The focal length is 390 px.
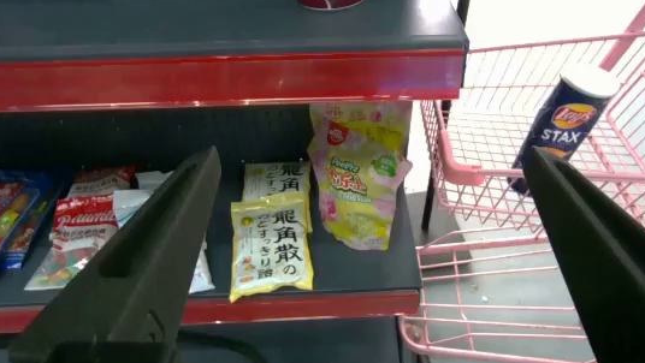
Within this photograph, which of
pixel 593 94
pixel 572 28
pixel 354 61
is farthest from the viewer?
pixel 572 28

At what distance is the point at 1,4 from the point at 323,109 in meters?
0.384

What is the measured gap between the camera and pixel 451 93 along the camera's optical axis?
0.985 feet

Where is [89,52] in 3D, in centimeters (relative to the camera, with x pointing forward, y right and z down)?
(30.5, -17.8, -9.9)

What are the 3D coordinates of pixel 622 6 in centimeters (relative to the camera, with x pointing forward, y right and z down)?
(208.7, 167.0, -97.6)

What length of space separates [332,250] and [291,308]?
0.107 meters

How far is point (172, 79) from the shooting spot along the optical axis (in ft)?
0.998

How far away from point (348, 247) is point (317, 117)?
0.693 ft

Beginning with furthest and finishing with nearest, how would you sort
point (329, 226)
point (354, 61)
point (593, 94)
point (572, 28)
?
point (572, 28) > point (329, 226) > point (593, 94) > point (354, 61)

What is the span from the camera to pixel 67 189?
746mm

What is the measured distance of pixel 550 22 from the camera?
2041 mm

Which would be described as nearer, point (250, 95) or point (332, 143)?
point (250, 95)

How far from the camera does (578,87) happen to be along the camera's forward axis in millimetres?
451

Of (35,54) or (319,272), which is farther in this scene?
(319,272)

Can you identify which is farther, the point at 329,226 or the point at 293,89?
the point at 329,226

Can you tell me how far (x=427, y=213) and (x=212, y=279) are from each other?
2.302ft

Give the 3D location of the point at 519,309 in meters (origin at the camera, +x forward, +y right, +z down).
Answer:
(0.998, 0.508, 0.331)

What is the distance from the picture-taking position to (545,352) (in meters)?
0.944

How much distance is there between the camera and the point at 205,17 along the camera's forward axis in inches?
13.32

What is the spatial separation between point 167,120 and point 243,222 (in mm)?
223

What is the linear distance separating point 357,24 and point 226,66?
0.109m

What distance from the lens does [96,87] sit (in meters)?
0.309

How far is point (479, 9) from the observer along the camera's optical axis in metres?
2.177
